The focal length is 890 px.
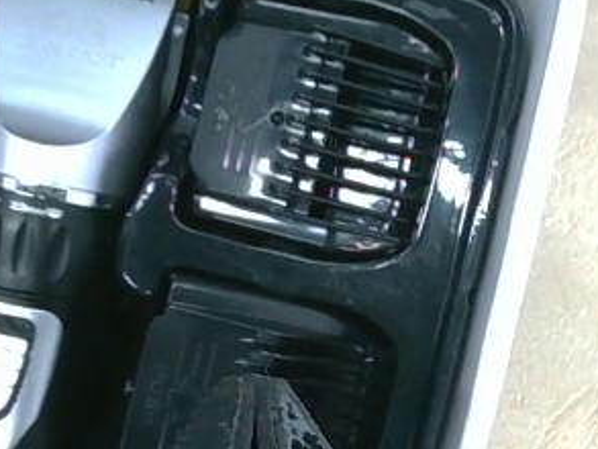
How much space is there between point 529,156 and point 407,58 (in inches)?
1.31

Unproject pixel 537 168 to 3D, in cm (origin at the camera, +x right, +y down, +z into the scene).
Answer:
(4.7, -1.1, 17.9)

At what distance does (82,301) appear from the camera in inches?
7.48

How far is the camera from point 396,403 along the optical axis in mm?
190

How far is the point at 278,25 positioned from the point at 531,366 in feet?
0.377

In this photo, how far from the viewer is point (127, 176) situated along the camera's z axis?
191 millimetres

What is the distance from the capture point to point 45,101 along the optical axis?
0.617 ft

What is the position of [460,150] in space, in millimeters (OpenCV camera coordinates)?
(33, -15, 187)

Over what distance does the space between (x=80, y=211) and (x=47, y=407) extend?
42 mm

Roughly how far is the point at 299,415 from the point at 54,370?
0.084m

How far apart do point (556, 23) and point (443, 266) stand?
0.175 feet

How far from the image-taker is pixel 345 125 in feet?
0.629

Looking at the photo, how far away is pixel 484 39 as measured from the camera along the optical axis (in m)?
0.186

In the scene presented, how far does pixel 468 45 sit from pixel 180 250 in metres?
0.074

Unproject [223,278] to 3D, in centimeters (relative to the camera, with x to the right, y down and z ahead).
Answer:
(-1.6, 1.2, 19.0)

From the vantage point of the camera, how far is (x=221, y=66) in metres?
0.192

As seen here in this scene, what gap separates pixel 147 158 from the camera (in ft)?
0.636

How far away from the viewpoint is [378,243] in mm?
191
